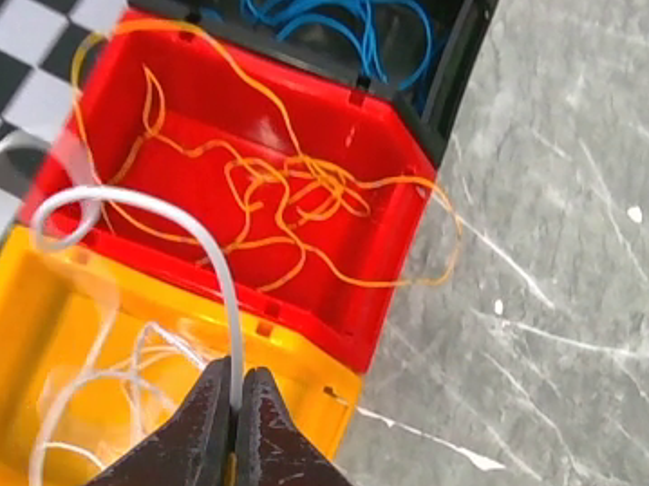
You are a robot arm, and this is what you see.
Q: Quick one: depth of point [592, 481]? Give it in m. No need to be exact. Digits only.
A: 0.39
Q: how far away is point [396, 364] from the camera in this shot
Give it in m. No need to be exact. Digits only.
A: 0.40
Q: depth of point [67, 338]
Give it in m. No need to be exact. Digits only.
A: 0.37
Q: Checking: how far is point [37, 257] from my camera right now? Give it in m. No need to be exact. Digits only.
A: 0.32
Q: Point [503, 345] is how far from the camera? Give it in m. No need to be exact. Digits only.
A: 0.41
Q: How far does the camera sit from point [170, 353]? Give it in m. No need to be exact. Digits only.
A: 0.37
